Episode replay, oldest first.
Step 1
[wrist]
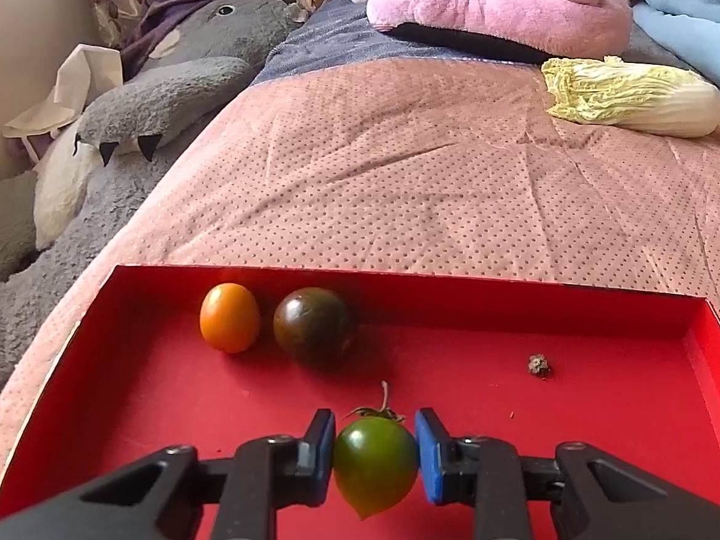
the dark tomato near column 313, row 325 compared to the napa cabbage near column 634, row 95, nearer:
the dark tomato
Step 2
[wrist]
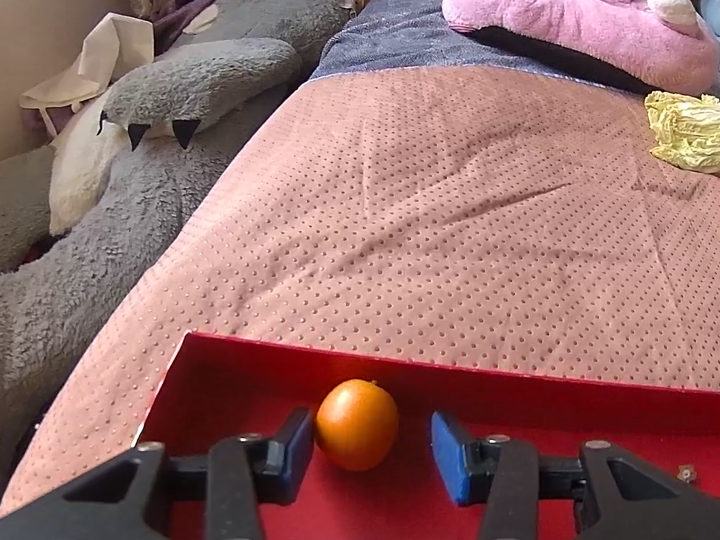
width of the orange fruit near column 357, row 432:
3.0 centimeters
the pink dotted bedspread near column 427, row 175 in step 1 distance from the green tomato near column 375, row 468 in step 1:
24.4 centimeters
